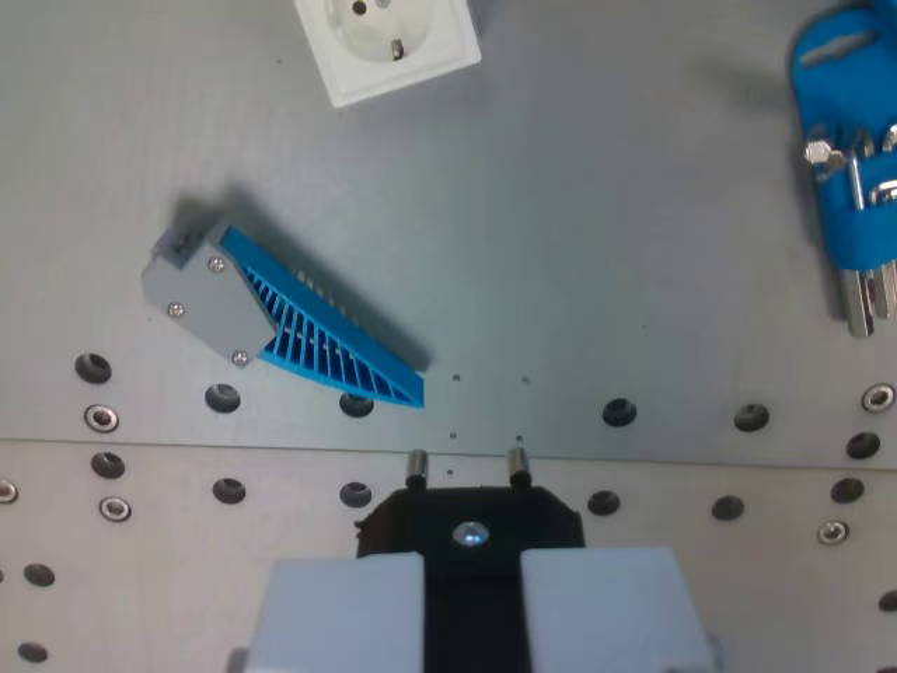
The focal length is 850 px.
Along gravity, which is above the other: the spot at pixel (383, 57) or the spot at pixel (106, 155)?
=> the spot at pixel (383, 57)
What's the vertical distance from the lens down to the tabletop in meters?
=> 0.382 meters
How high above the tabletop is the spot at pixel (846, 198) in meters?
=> 0.021 meters
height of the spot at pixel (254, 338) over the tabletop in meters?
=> 0.040 meters
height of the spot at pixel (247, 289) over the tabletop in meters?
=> 0.040 meters
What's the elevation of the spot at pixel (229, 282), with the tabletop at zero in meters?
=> 0.041 meters
